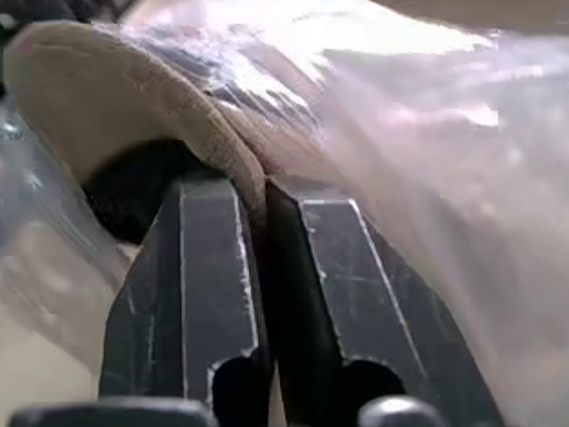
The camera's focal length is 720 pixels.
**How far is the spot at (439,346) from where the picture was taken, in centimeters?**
6.9 centimeters

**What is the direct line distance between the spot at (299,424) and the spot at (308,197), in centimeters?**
2.8 centimeters

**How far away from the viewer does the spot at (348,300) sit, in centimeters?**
7.2 centimeters

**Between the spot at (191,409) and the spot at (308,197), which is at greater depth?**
The spot at (308,197)

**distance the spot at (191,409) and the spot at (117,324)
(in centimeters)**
1.2 centimeters

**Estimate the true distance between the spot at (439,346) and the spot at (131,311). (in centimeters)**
2.9 centimeters

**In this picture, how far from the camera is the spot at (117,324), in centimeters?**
7.0 centimeters

